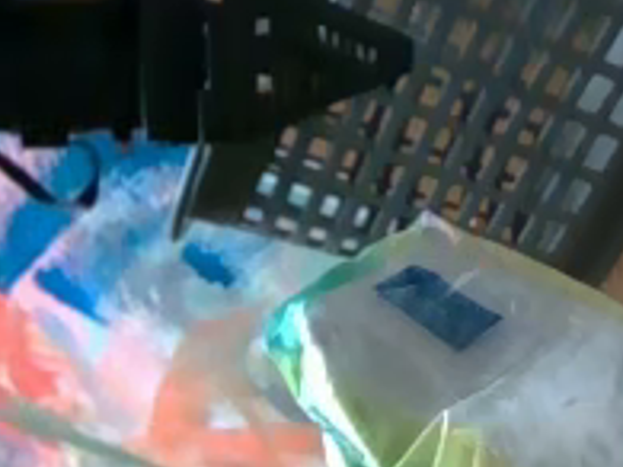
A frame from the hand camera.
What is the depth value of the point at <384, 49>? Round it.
Approx. 41 cm
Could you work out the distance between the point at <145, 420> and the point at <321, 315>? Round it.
Approx. 119 cm
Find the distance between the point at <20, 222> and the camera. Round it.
Approx. 119 cm
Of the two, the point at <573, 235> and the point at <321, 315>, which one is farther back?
The point at <573, 235>
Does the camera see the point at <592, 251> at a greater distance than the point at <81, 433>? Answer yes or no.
No
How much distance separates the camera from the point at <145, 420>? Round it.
Approx. 127 cm
